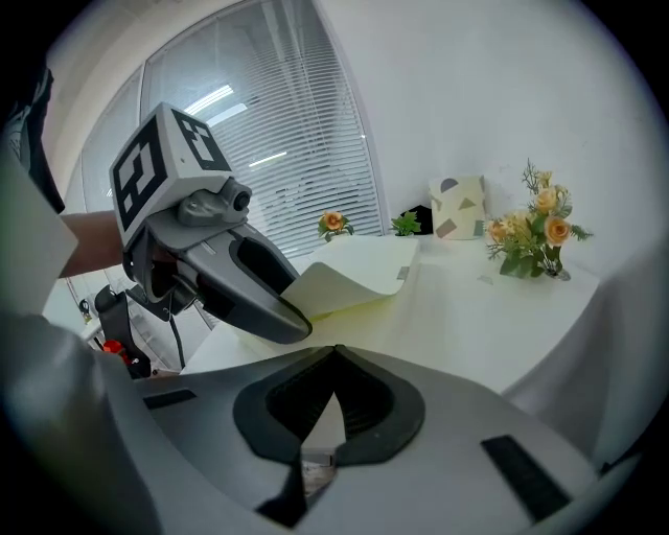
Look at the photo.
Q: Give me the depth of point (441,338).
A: Looks like 154 millimeters.
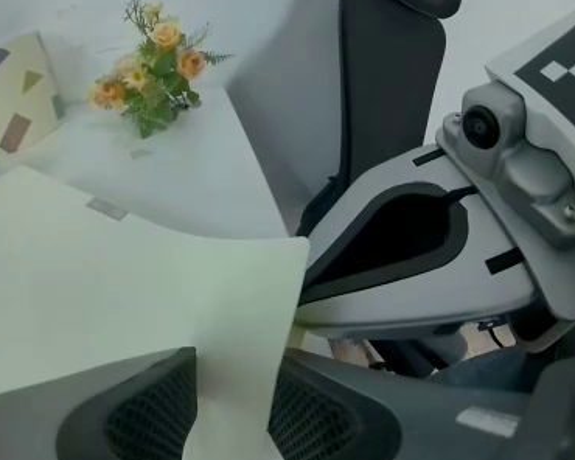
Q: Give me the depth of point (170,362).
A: Looks like 84 millimeters.
